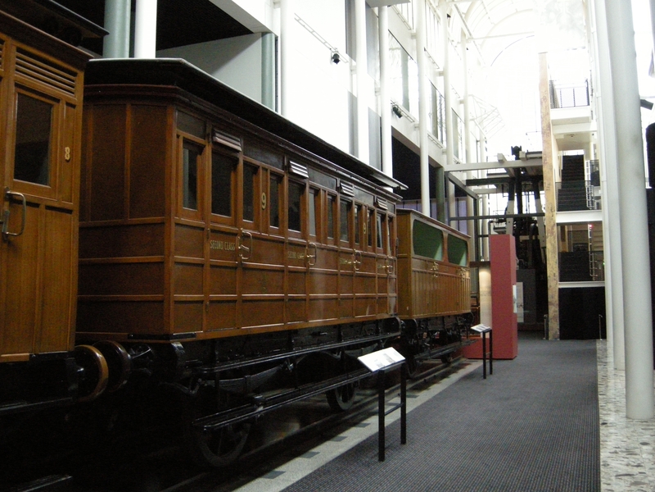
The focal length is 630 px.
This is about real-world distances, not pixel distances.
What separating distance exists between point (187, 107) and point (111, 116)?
0.67 m

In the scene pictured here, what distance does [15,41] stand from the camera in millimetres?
3975

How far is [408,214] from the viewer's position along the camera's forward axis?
12.2 m

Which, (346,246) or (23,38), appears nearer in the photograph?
(23,38)

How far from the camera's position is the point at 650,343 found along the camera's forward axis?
277 inches

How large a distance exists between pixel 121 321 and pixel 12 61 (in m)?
2.25

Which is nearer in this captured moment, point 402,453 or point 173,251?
point 173,251

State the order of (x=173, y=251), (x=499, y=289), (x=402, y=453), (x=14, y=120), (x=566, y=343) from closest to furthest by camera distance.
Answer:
(x=14, y=120) → (x=173, y=251) → (x=402, y=453) → (x=499, y=289) → (x=566, y=343)

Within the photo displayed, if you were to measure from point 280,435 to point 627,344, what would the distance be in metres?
4.17

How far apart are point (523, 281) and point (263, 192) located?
2166 centimetres

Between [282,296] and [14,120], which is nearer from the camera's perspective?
[14,120]

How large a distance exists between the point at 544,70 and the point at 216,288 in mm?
21880

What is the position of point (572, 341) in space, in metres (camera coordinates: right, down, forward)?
(8.57, 3.33, 22.08)

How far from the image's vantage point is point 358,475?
19.1 ft

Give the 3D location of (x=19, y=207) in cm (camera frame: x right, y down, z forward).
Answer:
(-192, -24, 395)

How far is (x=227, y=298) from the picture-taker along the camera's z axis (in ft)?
19.1

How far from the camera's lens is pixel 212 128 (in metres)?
5.80

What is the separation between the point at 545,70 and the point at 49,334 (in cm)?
2358

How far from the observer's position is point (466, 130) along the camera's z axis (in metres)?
31.2

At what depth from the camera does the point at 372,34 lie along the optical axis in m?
18.3

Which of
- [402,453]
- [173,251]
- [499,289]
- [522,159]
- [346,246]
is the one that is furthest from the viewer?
[522,159]

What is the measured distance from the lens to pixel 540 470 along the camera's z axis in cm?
595

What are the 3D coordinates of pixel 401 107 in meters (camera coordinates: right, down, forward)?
(2.41, -4.52, 20.56)
